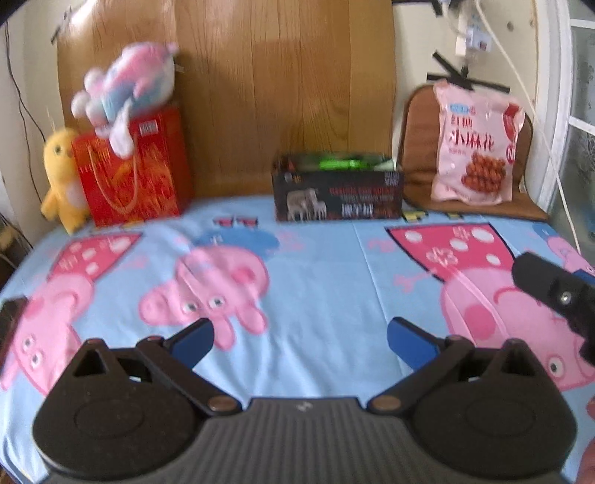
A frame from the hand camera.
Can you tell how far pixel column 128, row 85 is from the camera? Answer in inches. About 11.8 in from the camera.
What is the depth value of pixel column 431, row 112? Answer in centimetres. It's about 46.0 cm away.
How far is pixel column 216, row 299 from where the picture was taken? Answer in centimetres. 29.0 cm or so.
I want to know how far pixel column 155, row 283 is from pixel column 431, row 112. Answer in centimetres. Around 56.5 cm, point to point.
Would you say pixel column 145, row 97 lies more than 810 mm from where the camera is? nope
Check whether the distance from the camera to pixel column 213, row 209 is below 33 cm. nope
